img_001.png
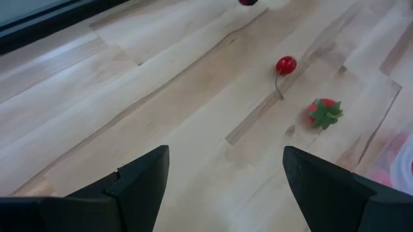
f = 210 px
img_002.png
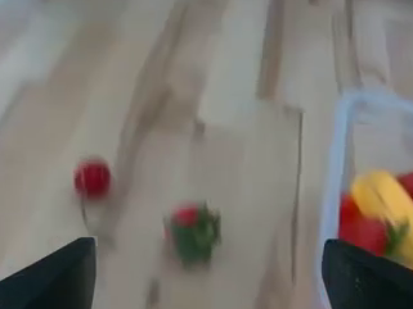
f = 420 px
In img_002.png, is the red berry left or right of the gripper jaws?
Left.

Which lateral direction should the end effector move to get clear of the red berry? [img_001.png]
Left.

